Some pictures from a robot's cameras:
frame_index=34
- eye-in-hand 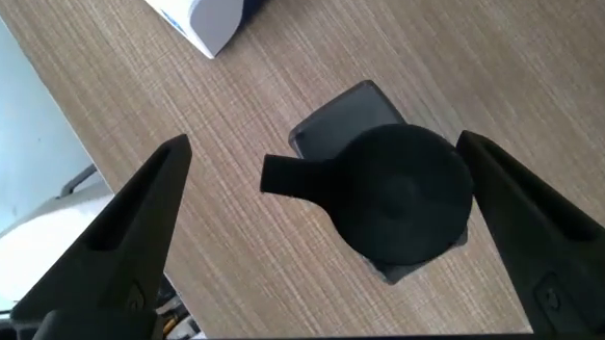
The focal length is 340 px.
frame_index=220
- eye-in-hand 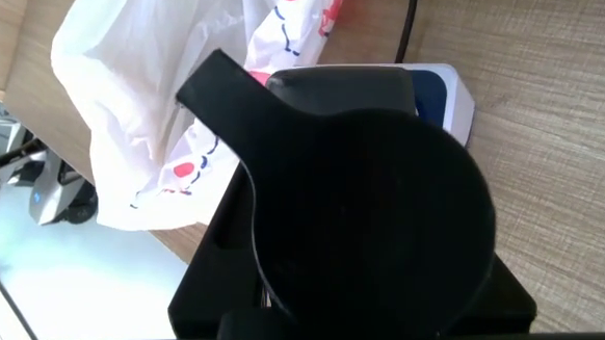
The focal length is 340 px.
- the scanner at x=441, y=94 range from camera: 0.15 metres.
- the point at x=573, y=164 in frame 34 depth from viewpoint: 0.20 metres.
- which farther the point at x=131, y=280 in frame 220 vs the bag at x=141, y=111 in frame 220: The point at x=131, y=280 in frame 220.
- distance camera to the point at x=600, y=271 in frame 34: 0.07 metres.
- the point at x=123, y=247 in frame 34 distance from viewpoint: 0.08 metres.
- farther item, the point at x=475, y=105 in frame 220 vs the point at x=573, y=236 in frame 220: The point at x=475, y=105 in frame 220.
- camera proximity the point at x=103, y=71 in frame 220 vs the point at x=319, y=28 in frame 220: The point at x=319, y=28 in frame 220.
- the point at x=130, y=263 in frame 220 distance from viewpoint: 1.52 metres.
